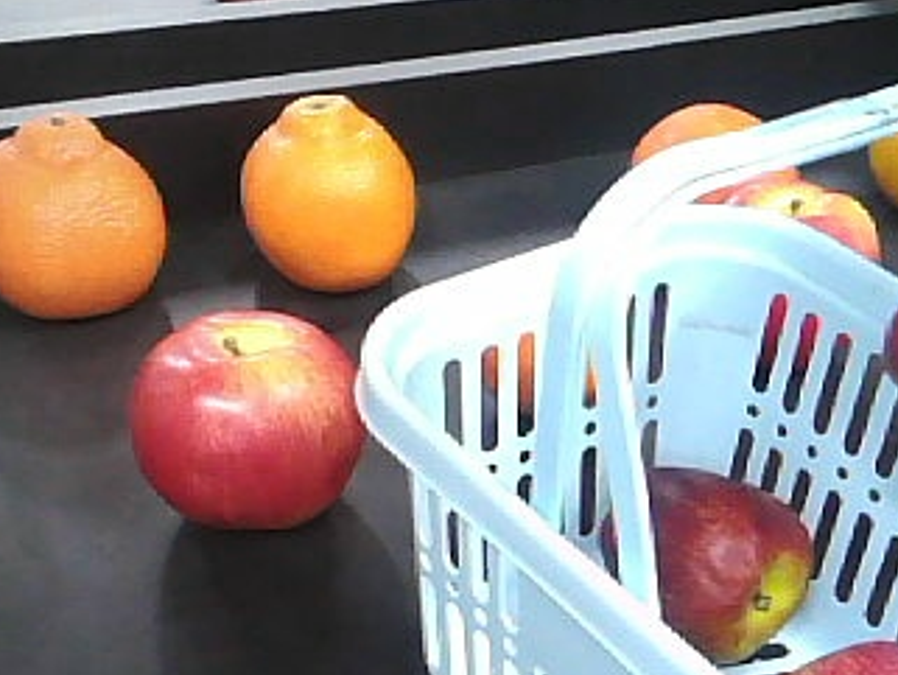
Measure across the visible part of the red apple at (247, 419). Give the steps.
Physical size ~ 9.1 cm
Edges: (247, 312), (247, 527)
Apparent size = 527 - 312 = 215 px
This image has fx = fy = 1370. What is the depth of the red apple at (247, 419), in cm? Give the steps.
Depth = focal length * physical size / apparent size = 1370 * 9.1 / 215 = 58.0 cm
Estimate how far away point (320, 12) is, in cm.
86.6
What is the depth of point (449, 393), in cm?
49.6
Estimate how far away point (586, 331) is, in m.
0.341
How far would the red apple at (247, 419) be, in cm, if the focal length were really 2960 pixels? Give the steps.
Depth = focal length * physical size / apparent size = 2960 * 9.1 / 215 = 125.3 cm
